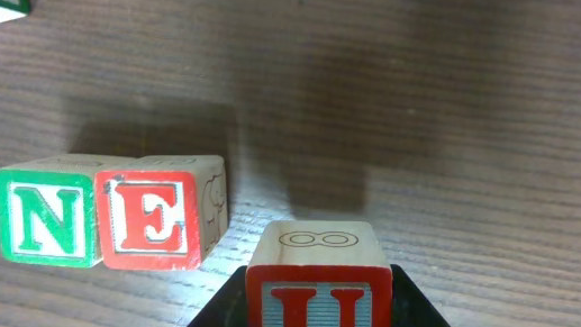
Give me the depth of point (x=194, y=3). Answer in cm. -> 12.5 centimetres.
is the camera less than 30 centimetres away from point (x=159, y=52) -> yes
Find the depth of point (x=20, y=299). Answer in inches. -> Around 6.0 inches.
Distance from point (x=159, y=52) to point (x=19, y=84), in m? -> I get 0.054 metres.
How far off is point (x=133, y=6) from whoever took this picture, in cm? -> Estimated at 12.8 centimetres.
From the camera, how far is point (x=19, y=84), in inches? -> The depth is 5.4 inches.
